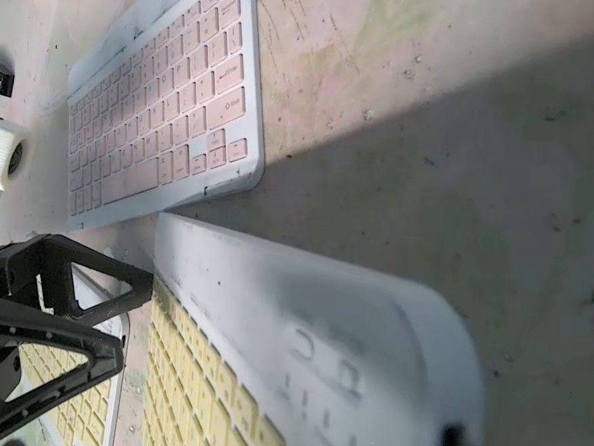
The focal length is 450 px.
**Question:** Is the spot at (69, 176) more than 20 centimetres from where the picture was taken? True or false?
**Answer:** True.

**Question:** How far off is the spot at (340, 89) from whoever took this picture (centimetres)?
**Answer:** The spot at (340, 89) is at a depth of 20.5 centimetres.

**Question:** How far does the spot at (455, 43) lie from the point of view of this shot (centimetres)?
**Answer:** The depth of the spot at (455, 43) is 17.7 centimetres.

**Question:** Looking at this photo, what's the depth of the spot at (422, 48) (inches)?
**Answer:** The distance between the lens and the spot at (422, 48) is 7.2 inches.

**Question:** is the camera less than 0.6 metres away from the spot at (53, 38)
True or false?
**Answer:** True.

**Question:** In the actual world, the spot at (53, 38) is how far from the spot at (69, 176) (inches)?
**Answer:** In the real scene, the spot at (53, 38) and the spot at (69, 176) are separated by 6.7 inches, point to point.

